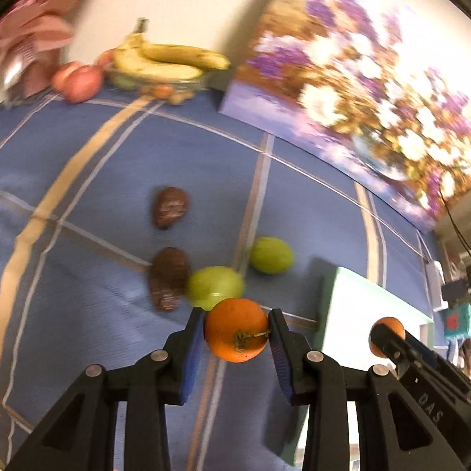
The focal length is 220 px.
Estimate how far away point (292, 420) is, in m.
0.181
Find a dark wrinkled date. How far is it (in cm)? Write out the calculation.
Position in the image: (171, 203)
Edges: (152, 220), (185, 192)
Span in pixels = sqrt((185 - 152)^2 + (220 - 192)^2) = 43 px
Real span ≈ 4.3 cm
Depth = focal length * real span / span in pixels = 220 * 4.3 / 43 = 22.0 cm
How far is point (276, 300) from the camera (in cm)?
23.1
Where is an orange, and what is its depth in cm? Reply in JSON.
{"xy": [237, 326], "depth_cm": 10.0}
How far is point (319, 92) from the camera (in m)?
0.272
